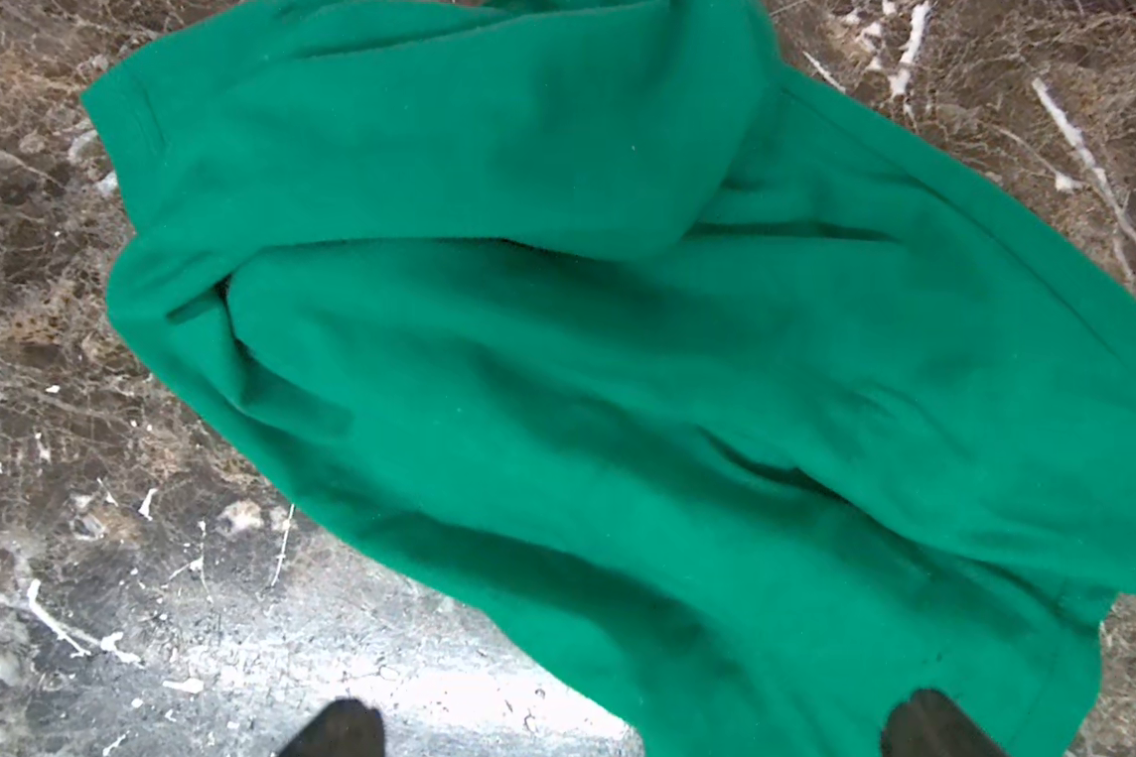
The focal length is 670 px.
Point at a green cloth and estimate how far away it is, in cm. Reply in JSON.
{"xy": [608, 321], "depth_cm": 23.3}
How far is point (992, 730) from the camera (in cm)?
24.9
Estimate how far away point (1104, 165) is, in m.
0.28
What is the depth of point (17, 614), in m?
0.24
